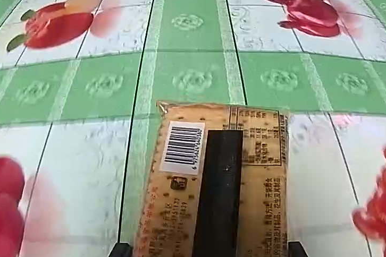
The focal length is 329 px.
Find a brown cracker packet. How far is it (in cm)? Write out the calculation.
Pixel: (217, 219)
Opposite edges: (137, 232), (287, 240)
Size in pixels = sqrt((287 - 137)**2 + (240 - 232)**2) = 150 px
True size ~ 5.4 cm
Distance from the camera = focal length * true size / size in pixels = 329 * 5.4 / 150 = 11.8 cm
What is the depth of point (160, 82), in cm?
18.1
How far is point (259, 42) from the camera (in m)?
0.208
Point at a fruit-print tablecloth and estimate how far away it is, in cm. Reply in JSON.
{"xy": [169, 71], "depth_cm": 18.7}
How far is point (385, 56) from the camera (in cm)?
21.1
